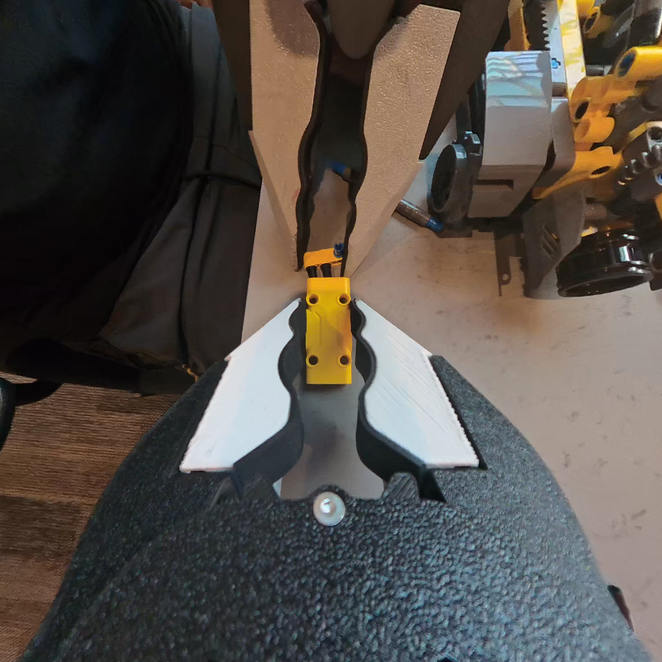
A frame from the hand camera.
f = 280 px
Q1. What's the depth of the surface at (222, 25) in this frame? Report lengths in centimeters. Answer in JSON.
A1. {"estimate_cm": 9.5}

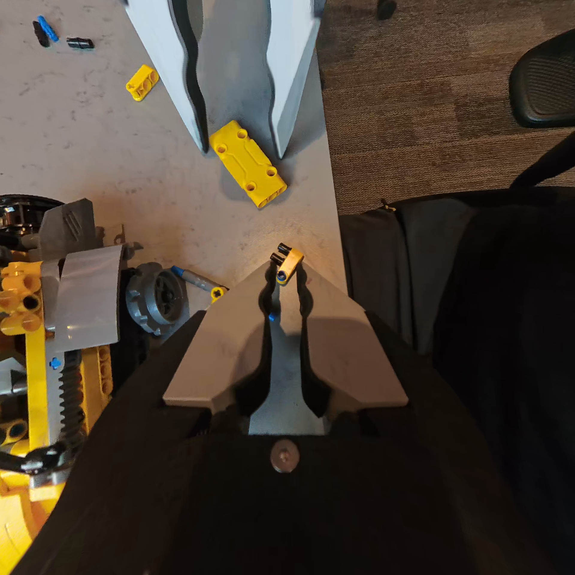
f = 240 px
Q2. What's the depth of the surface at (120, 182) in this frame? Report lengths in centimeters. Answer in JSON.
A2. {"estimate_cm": 16.3}

